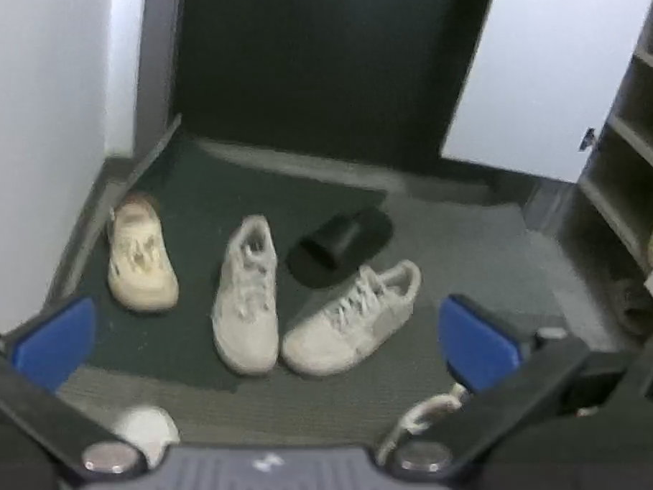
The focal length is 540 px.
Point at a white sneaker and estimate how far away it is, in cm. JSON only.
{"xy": [141, 277], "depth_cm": 81.3}
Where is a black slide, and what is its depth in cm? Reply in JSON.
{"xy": [332, 251], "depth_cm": 96.9}
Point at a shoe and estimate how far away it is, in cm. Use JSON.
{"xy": [356, 322], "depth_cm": 80.0}
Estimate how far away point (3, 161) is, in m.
0.540
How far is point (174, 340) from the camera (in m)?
0.796
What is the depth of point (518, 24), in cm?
95.1
